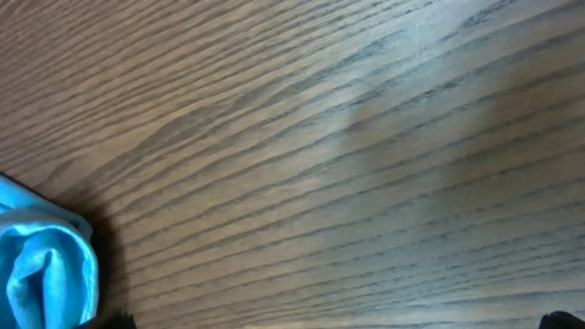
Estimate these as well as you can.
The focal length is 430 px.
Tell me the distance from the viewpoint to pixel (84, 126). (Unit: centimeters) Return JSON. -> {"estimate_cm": 24.6}
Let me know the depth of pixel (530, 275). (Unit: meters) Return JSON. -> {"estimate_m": 0.173}
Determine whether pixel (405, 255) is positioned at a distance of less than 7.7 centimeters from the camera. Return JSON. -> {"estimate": false}
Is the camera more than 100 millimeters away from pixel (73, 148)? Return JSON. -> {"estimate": true}
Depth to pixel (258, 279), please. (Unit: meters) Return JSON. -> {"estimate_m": 0.229}
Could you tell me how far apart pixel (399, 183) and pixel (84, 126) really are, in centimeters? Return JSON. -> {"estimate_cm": 17.4}
